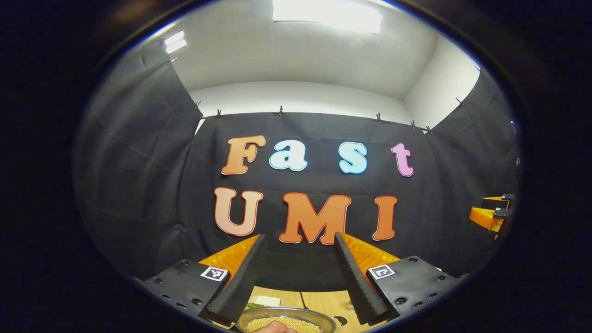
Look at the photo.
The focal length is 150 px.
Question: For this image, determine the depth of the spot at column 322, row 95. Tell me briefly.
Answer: Around 203 cm.

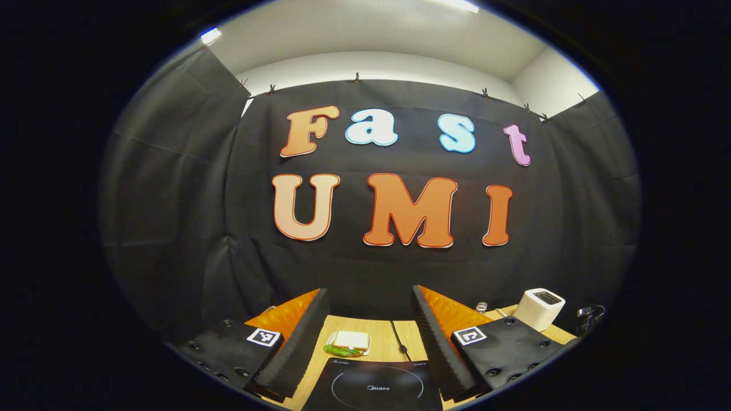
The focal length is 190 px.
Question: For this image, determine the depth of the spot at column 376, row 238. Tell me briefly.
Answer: Around 69 cm.

